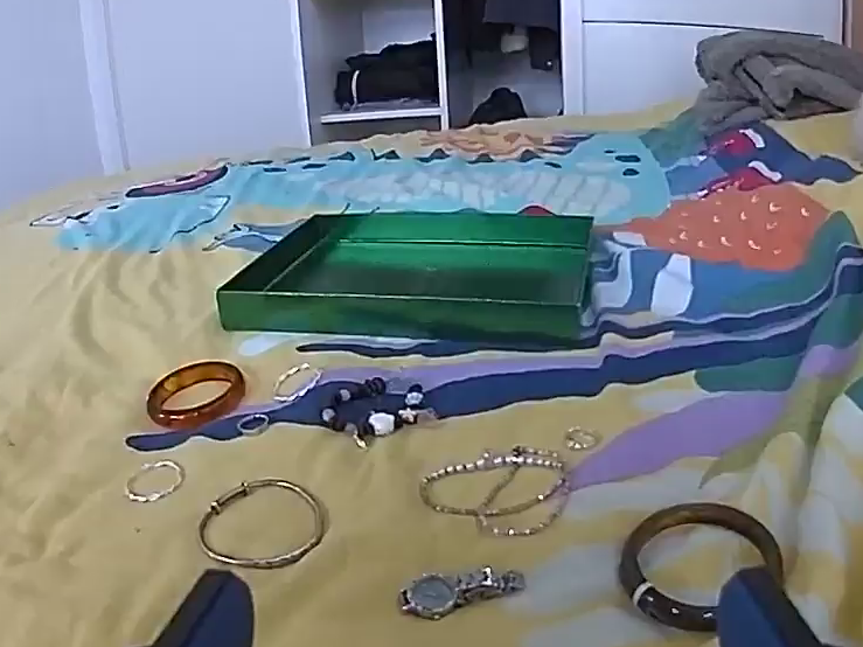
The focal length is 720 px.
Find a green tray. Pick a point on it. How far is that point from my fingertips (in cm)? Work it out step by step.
Where the fingertips would meet: at (492, 576), depth ≈ 12.9 cm
Green tray: at (499, 280), depth ≈ 64.2 cm
Ahead = object depth - fingertip depth = 64.2 - 12.9 = 51.3 cm
Right of the fingertips ≈ 1.0 cm
Down from the fingertips ≈ -12.5 cm
Total distance = sqrt(ahead^2 + right^2 + down^2) = sqrt(51.3^2 + 1.0^2 + (-12.5)^2) = 52.8 cm
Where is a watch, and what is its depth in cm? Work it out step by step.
Location: (427, 596)
Opposite edges: (400, 600), (525, 586)
Apparent span = sqrt((525 - 400)^2 + (600 - 586)^2) = 126 px
Physical span ≈ 5.8 cm
Distance from the camera = focal length * physical span / apparent span = 720 * 5.8 / 126 = 33.1 cm
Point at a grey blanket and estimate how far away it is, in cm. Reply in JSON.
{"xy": [759, 75], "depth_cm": 92.1}
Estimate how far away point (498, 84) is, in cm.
200.8
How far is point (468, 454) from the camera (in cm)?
41.9
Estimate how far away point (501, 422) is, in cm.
44.4
